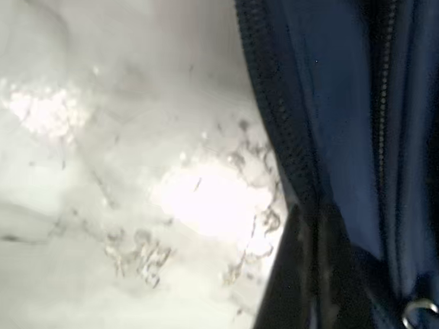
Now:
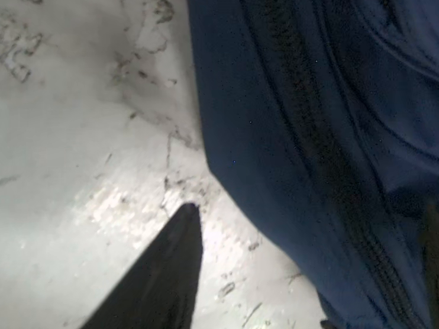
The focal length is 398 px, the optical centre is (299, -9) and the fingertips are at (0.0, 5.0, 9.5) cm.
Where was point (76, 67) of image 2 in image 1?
[195, 274]
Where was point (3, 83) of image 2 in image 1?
[139, 289]
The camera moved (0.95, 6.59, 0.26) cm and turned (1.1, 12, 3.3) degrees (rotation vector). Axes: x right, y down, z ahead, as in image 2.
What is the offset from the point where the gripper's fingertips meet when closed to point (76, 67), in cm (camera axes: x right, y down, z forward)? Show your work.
In image 1: (195, 274)
Lens distortion: small
Corrected for the turn = (195, 274) rotated by (-1.1, -12, -3.3) degrees = (116, 317)
Shift in y = 317 − 67 = 250 px
Pixels from centre = 317 − (-9) = 326 px
Depth = (focal length × move down − pixels from centre × move ahead) ÷ shift = (398 × 6.59 − 326 × 0.26) ÷ 250 = (2622.82 − 84.76) ÷ 250 = 2538.06 ÷ 250 = 10.2 cm
Right of the camera = (x − centre x) × depth ÷ focal length = (76 − 299) × 10.2 ÷ 398 = -5.7 cm
Down from the camera = (y − centre y) × depth ÷ focal length = (67 − (-9)) × 10.2 ÷ 398 = 1.9 cm
From the fingertips = (right, down, depth) − fingertips = (-5.7, 1.9, 10.2) − (0.0, 5.0, 9.5) = (-5.7, -3.1, 0.7) cm
Between the fingers? no
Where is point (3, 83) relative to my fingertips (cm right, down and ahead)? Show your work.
In image 1: (139, 289)
Lens distortion: small
Corrected for the turn = (139, 289) rotated by (-1.1, -12, -3.3) degrees = (49, 349)
Shift in y = 349 − 83 = 266 px
Pixels from centre = 349 − (-9) = 358 px
Depth = (focal length × move down − pixels from centre × move ahead) ÷ shift = (398 × 6.59 − 358 × 0.26) ÷ 266 = (2622.82 − 93.08) ÷ 266 = 2529.74 ÷ 266 = 9.5 cm
Right of the camera ≈ -7.1 cm
Down from the camera ≈ 2.0 cm
From the fingertips = (right, down, depth) − fingertips = (-7.1, 2.0, 9.5) − (0.0, 5.0, 9.5) = (-7.1, -3.0, 0.0) cm
Between the fingers? no
